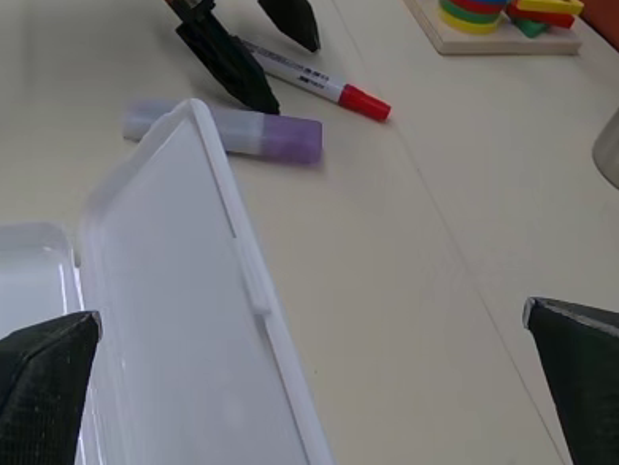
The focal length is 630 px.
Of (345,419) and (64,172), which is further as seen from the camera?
(64,172)

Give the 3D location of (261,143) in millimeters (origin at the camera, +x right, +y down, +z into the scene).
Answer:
(-27, -49, 351)

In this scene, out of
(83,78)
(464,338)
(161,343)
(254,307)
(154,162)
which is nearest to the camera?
(254,307)

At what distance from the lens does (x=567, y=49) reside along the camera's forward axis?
533mm

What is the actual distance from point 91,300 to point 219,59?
0.557 ft

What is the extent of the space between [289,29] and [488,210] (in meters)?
0.179

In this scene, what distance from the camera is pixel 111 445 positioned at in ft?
0.755

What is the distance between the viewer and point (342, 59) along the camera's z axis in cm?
45.0

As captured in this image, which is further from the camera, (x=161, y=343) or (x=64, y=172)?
(x=64, y=172)

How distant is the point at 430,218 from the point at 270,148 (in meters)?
0.100

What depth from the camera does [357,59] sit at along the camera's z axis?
1.492 feet

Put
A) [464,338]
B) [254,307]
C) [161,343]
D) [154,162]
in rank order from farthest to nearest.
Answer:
[464,338] > [154,162] > [161,343] > [254,307]

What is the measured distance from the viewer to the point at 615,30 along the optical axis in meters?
0.561

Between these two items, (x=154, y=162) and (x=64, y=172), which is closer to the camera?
(x=154, y=162)

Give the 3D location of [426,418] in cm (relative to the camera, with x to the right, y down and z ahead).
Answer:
(5.2, 8.3, 27.9)

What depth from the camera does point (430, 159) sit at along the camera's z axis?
0.402m

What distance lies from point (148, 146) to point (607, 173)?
31.9 centimetres

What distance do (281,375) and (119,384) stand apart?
9.1 cm

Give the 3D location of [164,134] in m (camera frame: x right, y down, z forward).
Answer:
(-0.059, -0.040, 0.253)

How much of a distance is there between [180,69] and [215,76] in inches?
1.35

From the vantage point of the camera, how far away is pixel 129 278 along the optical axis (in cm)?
24.7

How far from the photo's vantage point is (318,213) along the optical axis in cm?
34.6

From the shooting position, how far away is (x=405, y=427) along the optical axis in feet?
0.898
